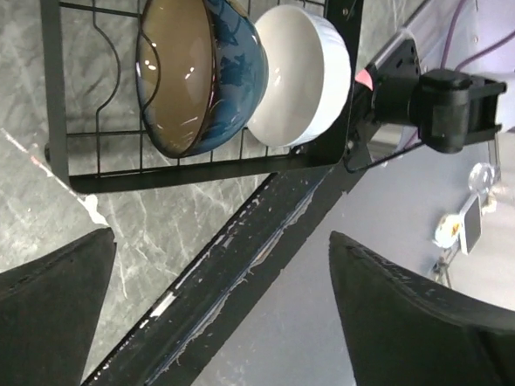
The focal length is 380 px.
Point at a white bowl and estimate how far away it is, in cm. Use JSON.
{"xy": [297, 113], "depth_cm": 30.7}
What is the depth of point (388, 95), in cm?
48.4
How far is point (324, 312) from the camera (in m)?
0.585
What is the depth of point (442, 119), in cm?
41.7
